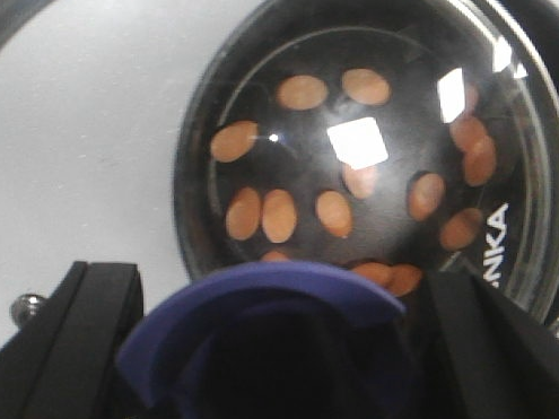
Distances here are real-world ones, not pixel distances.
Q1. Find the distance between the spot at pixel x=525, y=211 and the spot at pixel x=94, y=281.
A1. 17.9 cm

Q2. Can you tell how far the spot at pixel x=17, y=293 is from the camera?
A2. 27.7 cm

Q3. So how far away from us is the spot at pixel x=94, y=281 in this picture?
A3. 10.2 cm

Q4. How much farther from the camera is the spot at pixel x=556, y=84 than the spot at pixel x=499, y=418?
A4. 15.4 cm

